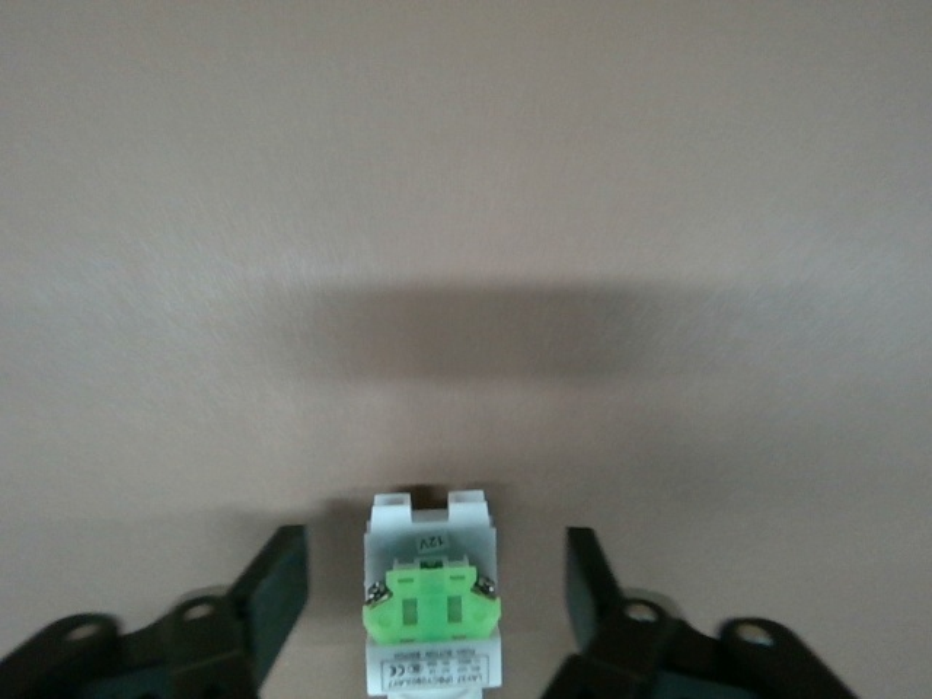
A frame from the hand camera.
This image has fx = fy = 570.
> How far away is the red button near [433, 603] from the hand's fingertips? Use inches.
0.5 in.
